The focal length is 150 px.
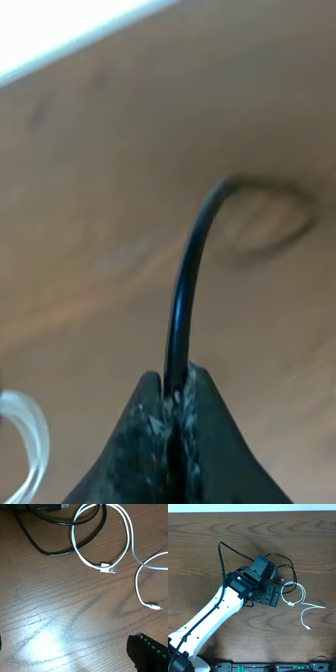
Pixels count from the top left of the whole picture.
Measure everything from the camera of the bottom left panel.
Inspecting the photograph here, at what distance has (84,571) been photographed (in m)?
0.245

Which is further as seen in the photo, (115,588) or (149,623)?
(149,623)

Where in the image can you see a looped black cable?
(47, 552)

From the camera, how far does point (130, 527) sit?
0.261m

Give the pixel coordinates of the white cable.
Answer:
(132, 543)

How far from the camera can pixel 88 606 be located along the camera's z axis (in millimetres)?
256

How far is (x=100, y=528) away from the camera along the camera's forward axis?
9.49 inches

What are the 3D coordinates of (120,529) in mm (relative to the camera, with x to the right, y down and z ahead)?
(58, -95, 256)

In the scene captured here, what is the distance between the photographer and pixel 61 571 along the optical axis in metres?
0.232

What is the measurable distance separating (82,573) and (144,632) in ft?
0.560

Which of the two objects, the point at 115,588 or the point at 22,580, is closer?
the point at 22,580

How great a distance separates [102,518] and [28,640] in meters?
0.224

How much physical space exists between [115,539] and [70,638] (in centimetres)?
18.0

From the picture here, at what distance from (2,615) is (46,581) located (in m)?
0.083

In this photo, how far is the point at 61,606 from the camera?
0.786 ft

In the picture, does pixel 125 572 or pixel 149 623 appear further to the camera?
pixel 149 623

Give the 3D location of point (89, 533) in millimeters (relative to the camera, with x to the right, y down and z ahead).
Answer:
(8, -85, 238)

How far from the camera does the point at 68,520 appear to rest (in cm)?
22.4

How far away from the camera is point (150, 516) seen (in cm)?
27.2
